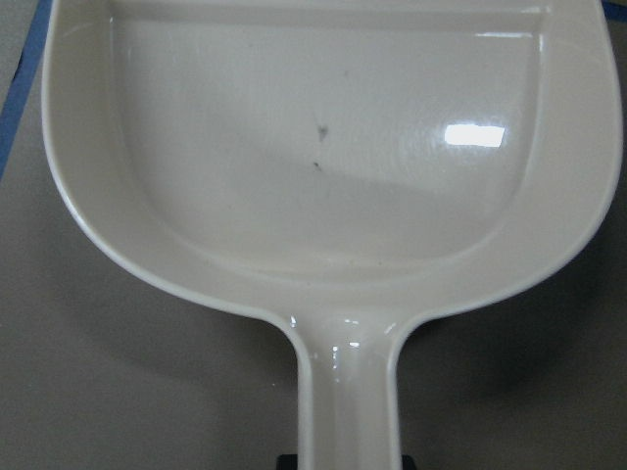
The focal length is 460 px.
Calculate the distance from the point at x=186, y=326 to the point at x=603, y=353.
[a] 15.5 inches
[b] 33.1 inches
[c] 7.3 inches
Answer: [c]
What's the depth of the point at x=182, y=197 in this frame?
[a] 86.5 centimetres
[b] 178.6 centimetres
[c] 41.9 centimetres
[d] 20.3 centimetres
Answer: [d]
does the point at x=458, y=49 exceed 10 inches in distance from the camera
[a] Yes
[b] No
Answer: [b]
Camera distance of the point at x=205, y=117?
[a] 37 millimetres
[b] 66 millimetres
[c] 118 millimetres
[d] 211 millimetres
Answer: [d]
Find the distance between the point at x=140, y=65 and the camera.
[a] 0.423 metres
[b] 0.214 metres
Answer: [b]
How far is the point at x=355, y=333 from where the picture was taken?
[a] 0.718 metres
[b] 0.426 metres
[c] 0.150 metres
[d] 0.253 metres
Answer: [c]
